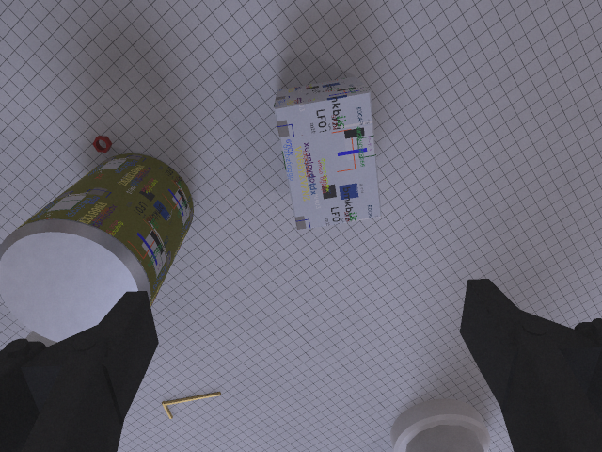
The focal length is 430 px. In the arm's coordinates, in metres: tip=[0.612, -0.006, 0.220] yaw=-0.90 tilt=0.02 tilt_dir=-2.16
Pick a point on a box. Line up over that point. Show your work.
Box: pixel (329, 152)
Spot straight below the gripper: (301, 166)
Gap right in the picture ~ 0.016 m
Gap up in the picture ~ 0.008 m
Picture right, in the arm's axes = (cos(yaw), sin(yaw)) = (cos(-0.90), sin(-0.90)) = (0.622, -0.783)
Picture up, in the arm's axes = (-sin(yaw), cos(yaw)) = (0.783, 0.622)
Move = gap right * picture right + gap up * picture up = 0.016 * (0.622, -0.783) + 0.008 * (0.783, 0.622) = (0.016, -0.008) m
Target = tip + move = (0.612, -0.006) + (0.016, -0.008) = (0.628, -0.014) m
Distance to move = sqrt(0.016**2 + (-0.008)**2) = 0.018 m
Lined up before the move (within 0.02 m)? 0.018 < 0.02, so yes
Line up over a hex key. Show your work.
Hex key: pixel (186, 399)
Spot straight below the gripper: (301, 166)
Gap right in the picture ~ -0.112 m
Gap up in the picture ~ -0.233 m
Picture right, in the arm's axes = (cos(yaw), sin(yaw)) = (cos(-0.90), sin(-0.90)) = (0.622, -0.783)
Picture up, in the arm's axes = (-sin(yaw), cos(yaw)) = (0.783, 0.622)
Move = gap right * picture right + gap up * picture up = -0.112 * (0.622, -0.783) + (-0.233) * (0.783, 0.622) = (-0.252, -0.057) m
Target = tip + move = (0.612, -0.006) + (-0.252, -0.057) = (0.360, -0.063) m
Distance to move = sqrt((-0.252)**2 + (-0.057)**2) = 0.258 m
Lined up before the move (within 0.02 m)? 0.258 >= 0.02, so no
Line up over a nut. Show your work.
Nut: pixel (99, 146)
Spot straight below the gripper: (301, 166)
Gap right in the picture ~ -0.133 m
Gap up in the picture ~ 0.002 m
Picture right, in the arm's axes = (cos(yaw), sin(yaw)) = (cos(-0.90), sin(-0.90)) = (0.622, -0.783)
Picture up, in the arm's axes = (-sin(yaw), cos(yaw)) = (0.783, 0.622)
Move = gap right * picture right + gap up * picture up = -0.133 * (0.622, -0.783) + 0.002 * (0.783, 0.622) = (-0.081, 0.105) m
Target = tip + move = (0.612, -0.006) + (-0.081, 0.105) = (0.531, 0.099) m
Distance to move = sqrt((-0.081)**2 + 0.105**2) = 0.133 m
Lined up before the move (within 0.02 m)? 0.133 >= 0.02, so no
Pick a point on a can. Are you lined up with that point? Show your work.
Can: pixel (95, 246)
Spot straight below the gripper: (301, 166)
Gap right in the picture ~ -0.094 m
Gap up in the picture ~ -0.016 m
Picture right, in the arm's axes = (cos(yaw), sin(yaw)) = (cos(-0.90), sin(-0.90)) = (0.622, -0.783)
Picture up, in the arm's axes = (-sin(yaw), cos(yaw)) = (0.783, 0.622)
Move = gap right * picture right + gap up * picture up = -0.094 * (0.622, -0.783) + (-0.016) * (0.783, 0.622) = (-0.071, 0.064) m
Target = tip + move = (0.612, -0.006) + (-0.071, 0.064) = (0.541, 0.058) m
Distance to move = sqrt((-0.071)**2 + 0.064**2) = 0.096 m
Lined up (within 0.02 m)? 0.096 >= 0.02, so no
